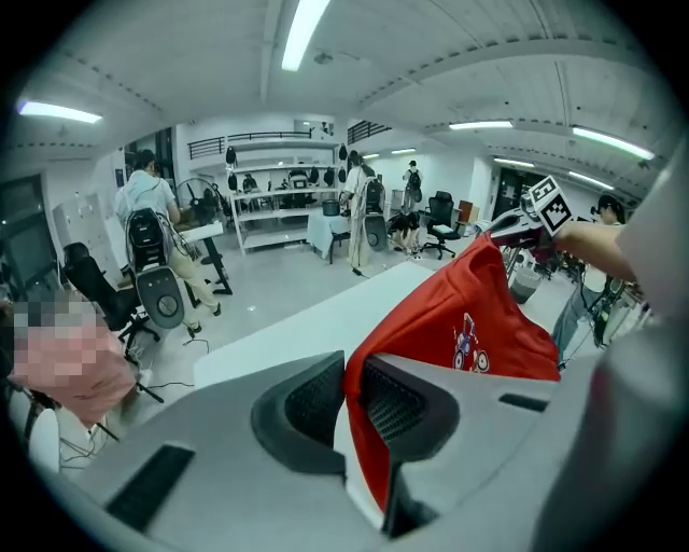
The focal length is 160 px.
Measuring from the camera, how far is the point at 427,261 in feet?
8.322

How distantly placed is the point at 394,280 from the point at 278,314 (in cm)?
128.3

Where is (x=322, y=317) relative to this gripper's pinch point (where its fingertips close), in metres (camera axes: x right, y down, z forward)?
(-0.071, 0.058, 0.287)

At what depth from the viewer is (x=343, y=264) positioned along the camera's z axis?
236.9cm

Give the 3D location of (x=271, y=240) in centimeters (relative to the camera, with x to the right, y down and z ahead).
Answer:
(-136.1, -57.8, 273.6)

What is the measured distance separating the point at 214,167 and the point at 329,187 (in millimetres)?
7168

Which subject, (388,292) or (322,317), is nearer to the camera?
(322,317)

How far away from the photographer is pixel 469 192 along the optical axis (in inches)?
153.42

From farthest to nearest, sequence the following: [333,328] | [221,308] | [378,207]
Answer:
[378,207]
[221,308]
[333,328]

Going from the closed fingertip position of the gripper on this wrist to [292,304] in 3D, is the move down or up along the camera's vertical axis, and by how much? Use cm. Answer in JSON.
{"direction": "down", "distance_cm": 26.7}

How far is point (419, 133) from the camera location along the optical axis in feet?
10.829

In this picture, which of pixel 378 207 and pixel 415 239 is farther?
pixel 415 239

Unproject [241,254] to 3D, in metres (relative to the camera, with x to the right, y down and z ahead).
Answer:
(-1.885, -0.323, 2.588)

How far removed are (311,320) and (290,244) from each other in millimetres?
2907

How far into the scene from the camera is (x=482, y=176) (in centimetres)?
385.3

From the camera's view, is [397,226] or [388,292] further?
[397,226]

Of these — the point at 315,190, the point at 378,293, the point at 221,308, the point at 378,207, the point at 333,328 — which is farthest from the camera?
the point at 315,190

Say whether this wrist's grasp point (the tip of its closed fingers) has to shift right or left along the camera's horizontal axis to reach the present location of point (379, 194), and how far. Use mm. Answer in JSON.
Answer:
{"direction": "right", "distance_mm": 389}

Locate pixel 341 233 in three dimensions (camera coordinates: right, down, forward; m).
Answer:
(-0.082, -0.548, 2.202)

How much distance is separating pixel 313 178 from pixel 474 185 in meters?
4.741

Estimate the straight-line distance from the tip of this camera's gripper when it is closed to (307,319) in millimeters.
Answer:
304

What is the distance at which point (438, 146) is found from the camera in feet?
13.166

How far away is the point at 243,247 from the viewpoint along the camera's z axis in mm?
2511

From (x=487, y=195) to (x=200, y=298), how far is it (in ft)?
25.126

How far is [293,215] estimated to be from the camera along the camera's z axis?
2.577m

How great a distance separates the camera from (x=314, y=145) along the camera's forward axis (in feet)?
7.996

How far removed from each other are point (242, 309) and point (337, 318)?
1.508 metres
